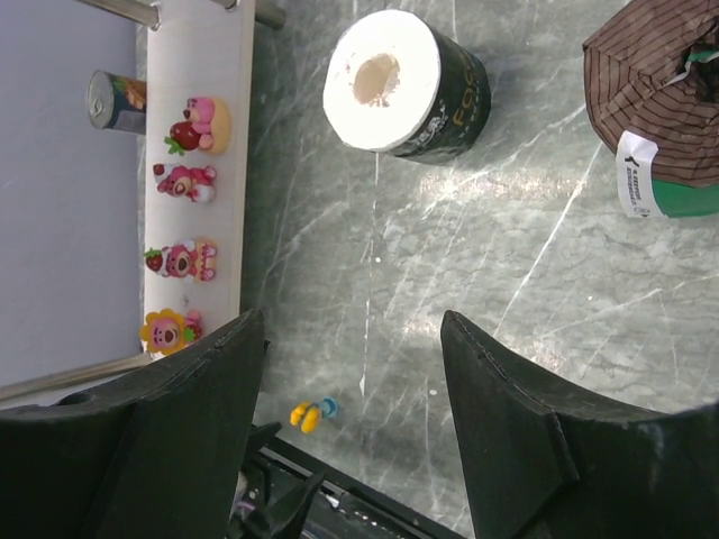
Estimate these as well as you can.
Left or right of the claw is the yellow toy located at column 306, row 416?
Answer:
left
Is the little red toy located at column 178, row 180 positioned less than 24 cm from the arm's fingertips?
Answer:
nope
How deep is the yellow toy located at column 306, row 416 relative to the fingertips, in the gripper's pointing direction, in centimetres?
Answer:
approximately 10 cm
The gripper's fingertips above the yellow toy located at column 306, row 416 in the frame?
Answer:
yep
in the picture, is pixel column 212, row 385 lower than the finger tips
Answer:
yep
